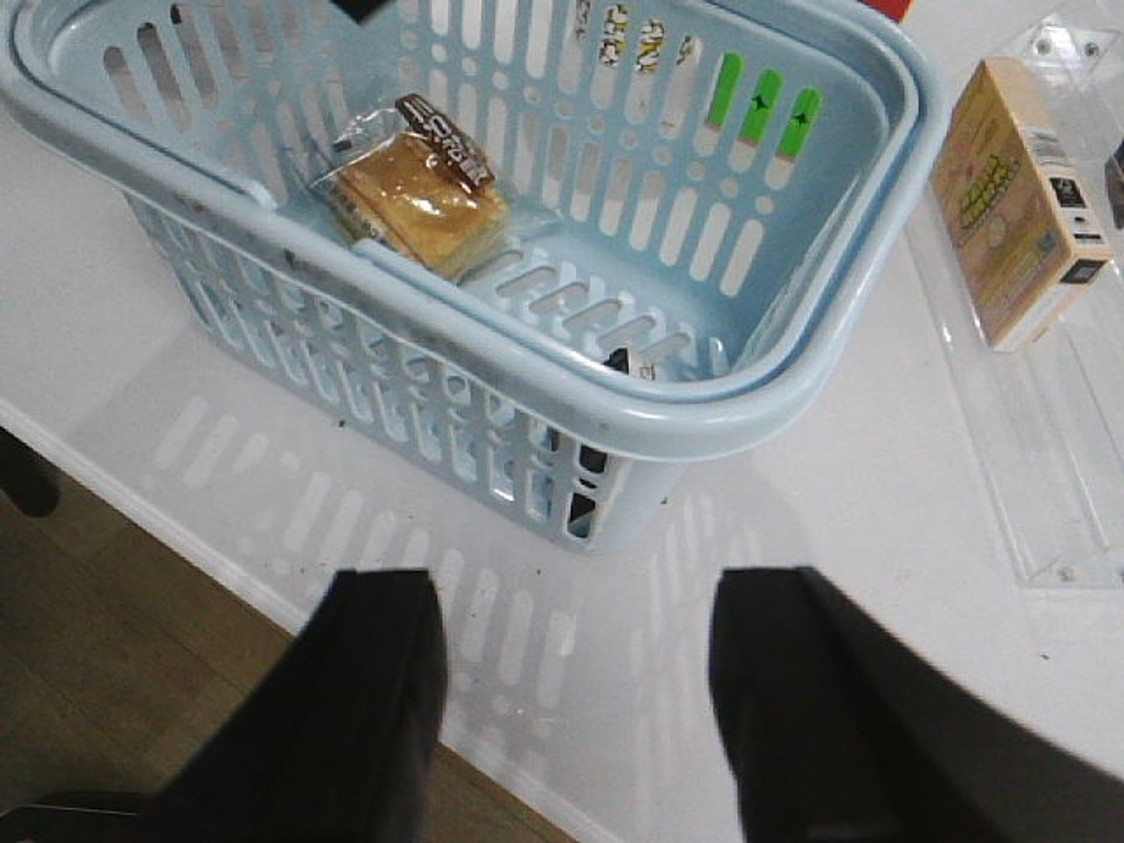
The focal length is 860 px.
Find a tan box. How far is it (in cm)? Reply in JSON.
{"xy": [1024, 229], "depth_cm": 46.8}
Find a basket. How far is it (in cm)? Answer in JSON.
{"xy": [724, 157], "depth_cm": 41.0}
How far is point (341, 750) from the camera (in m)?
0.078
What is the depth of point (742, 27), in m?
0.367
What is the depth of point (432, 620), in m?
0.106
